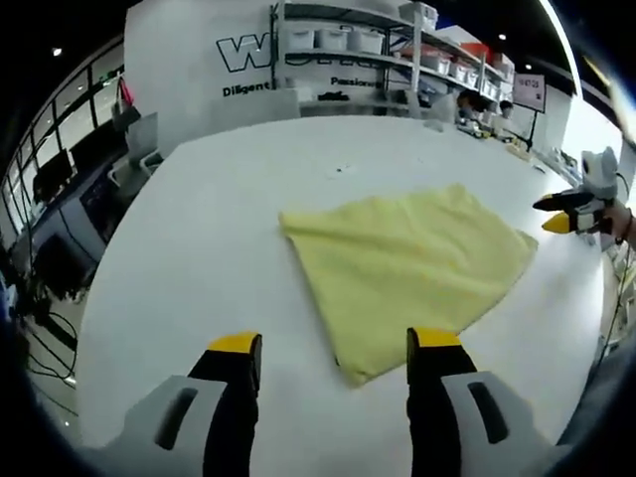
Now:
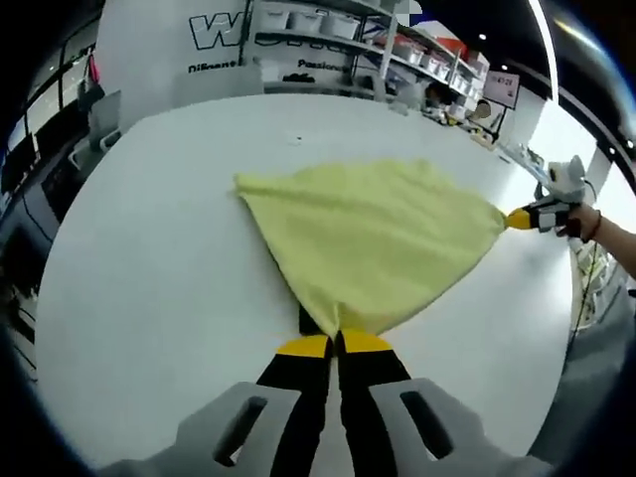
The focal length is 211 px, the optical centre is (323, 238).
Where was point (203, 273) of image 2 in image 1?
[250, 308]
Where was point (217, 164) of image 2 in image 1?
[259, 199]
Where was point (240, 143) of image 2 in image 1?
[281, 176]
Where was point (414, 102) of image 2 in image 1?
[448, 114]
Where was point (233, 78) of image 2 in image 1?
[268, 102]
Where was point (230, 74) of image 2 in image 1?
[264, 98]
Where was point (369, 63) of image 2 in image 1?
[399, 76]
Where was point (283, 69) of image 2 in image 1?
[317, 88]
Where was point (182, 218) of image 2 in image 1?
[229, 254]
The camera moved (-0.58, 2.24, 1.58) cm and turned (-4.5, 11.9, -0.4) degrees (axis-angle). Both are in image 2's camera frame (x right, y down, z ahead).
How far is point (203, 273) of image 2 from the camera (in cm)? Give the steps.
Same point in image 1: (250, 308)
Lens distortion: too large to triangulate
Depth by eye ≈ 15.3 cm
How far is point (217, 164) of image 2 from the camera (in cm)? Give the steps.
Same point in image 1: (259, 199)
Lens distortion: too large to triangulate
Depth by eye ≈ 27.1 cm
